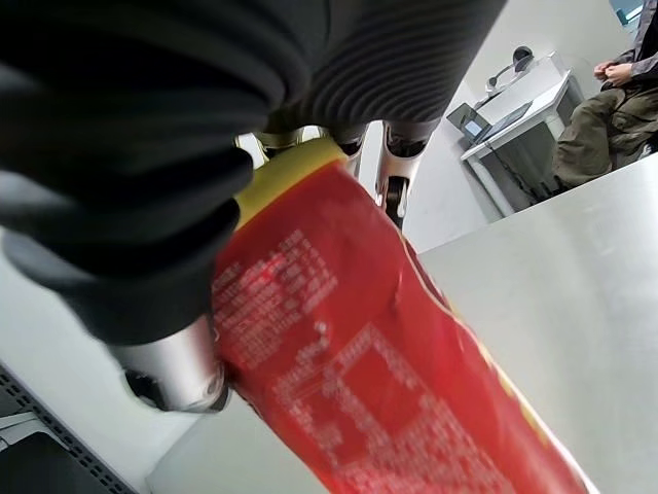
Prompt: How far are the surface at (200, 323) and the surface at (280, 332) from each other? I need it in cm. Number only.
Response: 2.0

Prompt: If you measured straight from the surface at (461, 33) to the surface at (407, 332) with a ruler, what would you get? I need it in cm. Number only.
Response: 6.4

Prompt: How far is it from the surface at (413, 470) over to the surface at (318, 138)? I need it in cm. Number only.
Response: 9.0

